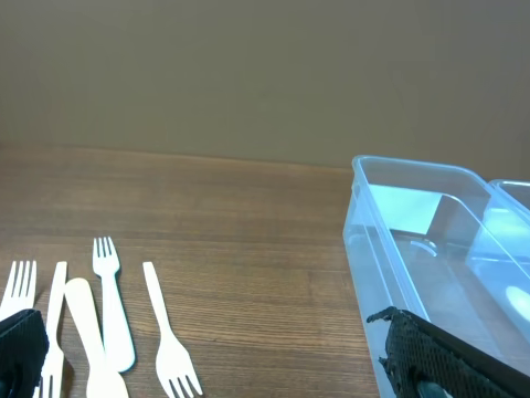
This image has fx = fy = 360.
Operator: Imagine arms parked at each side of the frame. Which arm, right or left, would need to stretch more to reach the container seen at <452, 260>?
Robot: left
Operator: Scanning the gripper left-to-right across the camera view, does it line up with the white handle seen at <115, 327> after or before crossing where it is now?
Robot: before
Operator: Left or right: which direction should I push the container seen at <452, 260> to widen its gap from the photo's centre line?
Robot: right
